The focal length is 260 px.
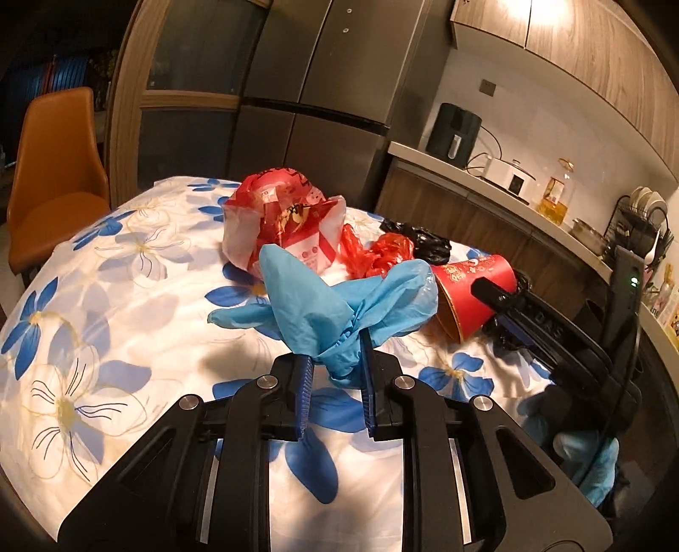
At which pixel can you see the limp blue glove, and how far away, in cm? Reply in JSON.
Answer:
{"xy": [339, 305], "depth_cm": 10.3}

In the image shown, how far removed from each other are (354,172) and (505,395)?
2.712 ft

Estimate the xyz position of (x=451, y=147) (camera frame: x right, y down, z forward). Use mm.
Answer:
(524, -563, 1004)

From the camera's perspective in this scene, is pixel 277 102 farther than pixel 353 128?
Yes

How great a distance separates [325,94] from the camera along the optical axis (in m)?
0.785

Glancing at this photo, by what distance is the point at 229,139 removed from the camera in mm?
1099

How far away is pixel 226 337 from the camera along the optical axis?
169 millimetres

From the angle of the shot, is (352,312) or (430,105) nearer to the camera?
(352,312)

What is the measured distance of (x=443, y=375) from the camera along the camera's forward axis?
0.661 feet

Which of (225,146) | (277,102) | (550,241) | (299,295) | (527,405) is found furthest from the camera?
(225,146)

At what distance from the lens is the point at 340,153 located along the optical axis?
0.859m

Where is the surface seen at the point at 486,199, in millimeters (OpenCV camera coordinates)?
(546, -260, 804)

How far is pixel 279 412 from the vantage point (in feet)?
0.221

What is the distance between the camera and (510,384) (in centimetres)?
21.1

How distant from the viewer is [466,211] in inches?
33.66

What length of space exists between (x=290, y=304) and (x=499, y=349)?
26.9 centimetres

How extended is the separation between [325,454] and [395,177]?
964 mm

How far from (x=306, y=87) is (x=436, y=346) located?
98.1 cm
